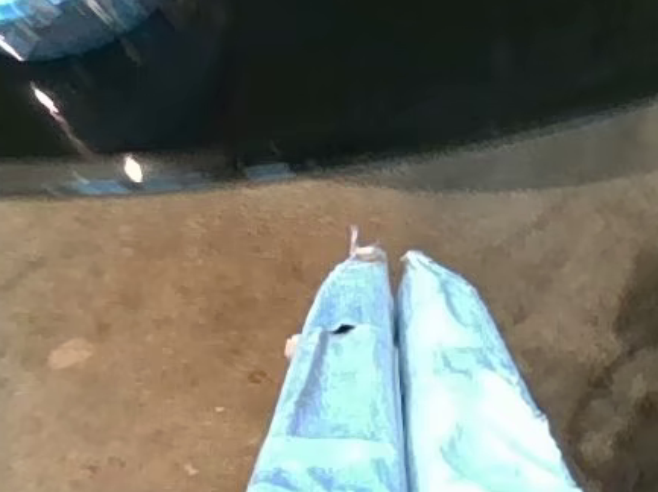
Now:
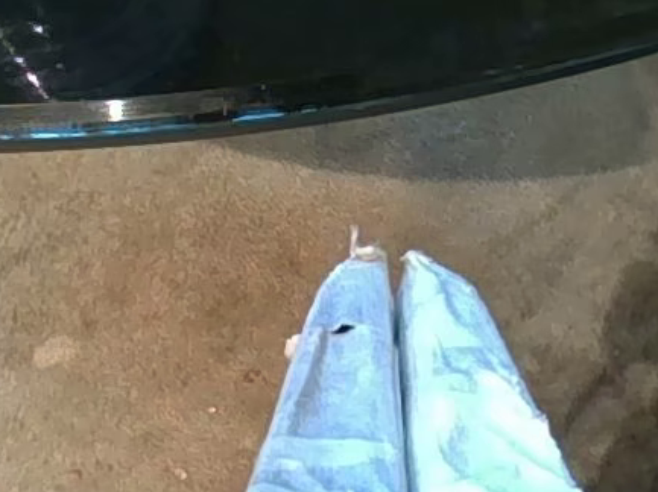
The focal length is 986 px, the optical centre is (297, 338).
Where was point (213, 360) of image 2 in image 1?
[220, 362]
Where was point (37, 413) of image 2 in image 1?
[53, 413]
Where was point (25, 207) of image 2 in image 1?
[41, 216]
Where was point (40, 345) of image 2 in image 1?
[56, 348]
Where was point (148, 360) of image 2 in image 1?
[159, 362]
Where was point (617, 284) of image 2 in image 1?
[605, 290]
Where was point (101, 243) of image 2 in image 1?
[114, 251]
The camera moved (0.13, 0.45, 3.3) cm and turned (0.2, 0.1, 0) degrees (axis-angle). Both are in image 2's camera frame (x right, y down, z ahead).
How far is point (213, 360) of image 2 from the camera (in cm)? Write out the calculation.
Same point in image 1: (220, 362)
Lens distortion: small
Corrected for the turn = (220, 362) rotated by (-0.2, -0.1, 0) degrees = (218, 365)
Shift in x = 218 - 213 = 5 px, too small to triangulate
Depth: about 61.2 cm
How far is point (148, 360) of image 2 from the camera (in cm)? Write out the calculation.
Same point in image 1: (159, 362)
Lens distortion: small
Corrected for the turn = (159, 362) rotated by (-0.2, -0.1, 0) degrees = (157, 365)
Shift in x = 157 - 148 = 9 px, too small to triangulate
Depth: about 61.4 cm
